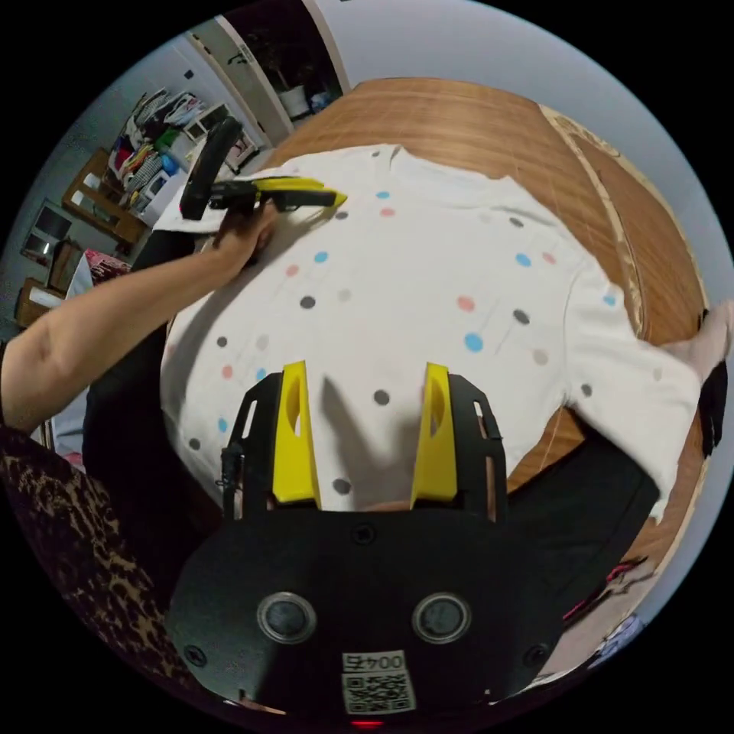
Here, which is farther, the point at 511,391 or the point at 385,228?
the point at 385,228

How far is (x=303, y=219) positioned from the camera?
0.315 m

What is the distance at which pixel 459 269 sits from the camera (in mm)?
251

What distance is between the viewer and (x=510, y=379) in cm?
22.1

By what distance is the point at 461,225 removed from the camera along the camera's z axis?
0.851ft

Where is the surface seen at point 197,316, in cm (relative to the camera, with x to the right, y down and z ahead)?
(-33.6, -11.0, 33.2)

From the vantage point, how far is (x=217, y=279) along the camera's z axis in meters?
0.262

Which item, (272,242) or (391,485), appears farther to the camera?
(272,242)

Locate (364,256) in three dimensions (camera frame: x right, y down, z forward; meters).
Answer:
(-0.008, -0.165, 0.280)

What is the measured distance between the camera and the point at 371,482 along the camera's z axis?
24.1 cm

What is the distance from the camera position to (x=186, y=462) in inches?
12.16

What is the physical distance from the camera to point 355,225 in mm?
292

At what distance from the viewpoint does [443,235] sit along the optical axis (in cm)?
26.2

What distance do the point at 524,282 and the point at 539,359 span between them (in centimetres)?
10.7

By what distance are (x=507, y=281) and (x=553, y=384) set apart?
14.5cm

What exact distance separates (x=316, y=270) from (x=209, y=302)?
0.752ft

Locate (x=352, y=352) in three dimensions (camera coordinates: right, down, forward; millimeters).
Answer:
(-21, -25, 265)

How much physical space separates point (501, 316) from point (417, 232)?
0.168 metres

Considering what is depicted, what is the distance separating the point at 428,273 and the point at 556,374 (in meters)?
0.210

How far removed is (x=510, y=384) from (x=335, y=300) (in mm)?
246

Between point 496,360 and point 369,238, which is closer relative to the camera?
point 496,360
